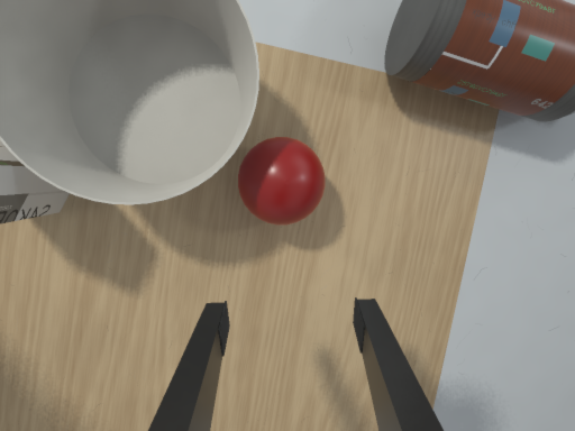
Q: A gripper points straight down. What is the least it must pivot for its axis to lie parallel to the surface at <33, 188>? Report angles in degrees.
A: 0
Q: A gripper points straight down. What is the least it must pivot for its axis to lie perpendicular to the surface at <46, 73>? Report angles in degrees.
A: 84
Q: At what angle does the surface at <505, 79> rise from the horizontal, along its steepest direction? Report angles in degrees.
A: 52
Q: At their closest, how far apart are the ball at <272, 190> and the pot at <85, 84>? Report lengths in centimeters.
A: 0.9
